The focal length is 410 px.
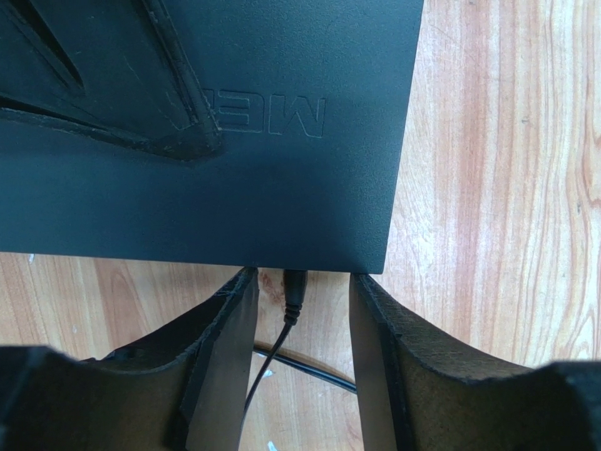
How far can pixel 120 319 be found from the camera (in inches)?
6.44

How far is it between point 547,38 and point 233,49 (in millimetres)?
114

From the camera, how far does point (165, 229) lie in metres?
0.12

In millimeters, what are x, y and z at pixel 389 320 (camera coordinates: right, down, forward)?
(21, 23, 97)

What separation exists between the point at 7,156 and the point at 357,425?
0.16m

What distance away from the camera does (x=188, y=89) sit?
0.09 m

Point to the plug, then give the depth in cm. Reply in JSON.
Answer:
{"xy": [295, 289], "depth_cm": 15.6}

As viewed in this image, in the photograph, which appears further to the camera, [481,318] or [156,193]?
[481,318]

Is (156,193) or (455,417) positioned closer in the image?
(455,417)

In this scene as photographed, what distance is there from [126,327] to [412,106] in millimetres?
141

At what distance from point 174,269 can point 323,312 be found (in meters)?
0.06

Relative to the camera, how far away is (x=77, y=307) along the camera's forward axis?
0.532 ft

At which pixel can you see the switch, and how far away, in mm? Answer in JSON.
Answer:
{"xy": [181, 188], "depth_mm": 121}

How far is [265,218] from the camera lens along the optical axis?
0.411 ft

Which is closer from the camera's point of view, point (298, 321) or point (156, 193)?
point (156, 193)

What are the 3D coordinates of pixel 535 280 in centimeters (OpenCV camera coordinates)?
(9.6, 2.3, 16.4)

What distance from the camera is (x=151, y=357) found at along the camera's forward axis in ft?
0.23

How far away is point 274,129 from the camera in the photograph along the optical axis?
117mm

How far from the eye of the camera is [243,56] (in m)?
0.11
